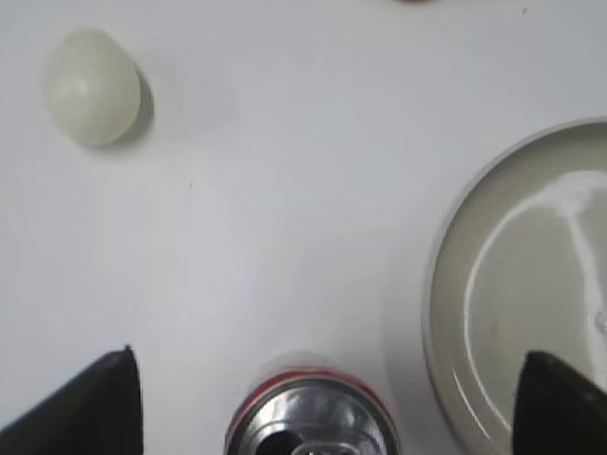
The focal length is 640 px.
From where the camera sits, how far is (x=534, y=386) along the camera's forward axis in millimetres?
110

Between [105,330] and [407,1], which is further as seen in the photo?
[407,1]

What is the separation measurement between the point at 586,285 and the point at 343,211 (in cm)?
13.4

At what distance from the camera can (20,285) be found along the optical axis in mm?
332

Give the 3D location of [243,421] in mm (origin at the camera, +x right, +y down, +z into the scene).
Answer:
(-18, 59, 195)

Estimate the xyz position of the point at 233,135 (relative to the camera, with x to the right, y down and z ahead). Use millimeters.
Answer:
(-38, -50, 349)

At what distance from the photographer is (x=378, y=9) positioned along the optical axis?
36.5 cm

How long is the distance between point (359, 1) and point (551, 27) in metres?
0.111

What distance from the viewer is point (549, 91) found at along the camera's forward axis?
1.176 ft

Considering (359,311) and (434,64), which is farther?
(434,64)

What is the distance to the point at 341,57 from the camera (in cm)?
35.9

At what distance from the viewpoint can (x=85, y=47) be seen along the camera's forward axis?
1.033 feet

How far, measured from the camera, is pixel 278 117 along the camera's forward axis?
0.352 meters

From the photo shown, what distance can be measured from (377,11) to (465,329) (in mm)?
184

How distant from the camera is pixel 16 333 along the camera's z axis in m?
0.328

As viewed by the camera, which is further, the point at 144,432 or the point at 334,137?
the point at 334,137

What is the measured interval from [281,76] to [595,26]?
0.597 ft

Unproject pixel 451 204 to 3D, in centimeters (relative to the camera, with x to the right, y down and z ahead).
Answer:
(8.1, -1.2, 34.6)

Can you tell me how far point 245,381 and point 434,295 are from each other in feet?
0.349

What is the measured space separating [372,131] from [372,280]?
0.269 feet

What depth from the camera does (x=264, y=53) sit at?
1.175 feet
